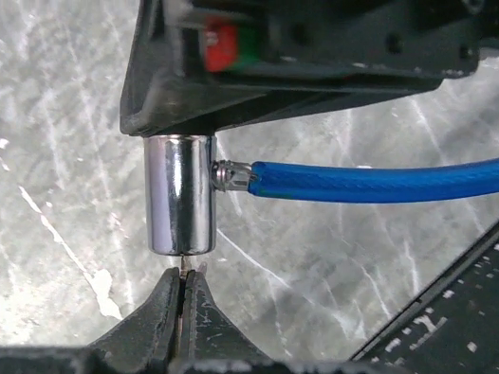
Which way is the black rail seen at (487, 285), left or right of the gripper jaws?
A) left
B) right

B

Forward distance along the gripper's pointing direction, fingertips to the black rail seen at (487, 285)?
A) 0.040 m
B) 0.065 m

A

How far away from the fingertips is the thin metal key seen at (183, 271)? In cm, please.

1.2 cm

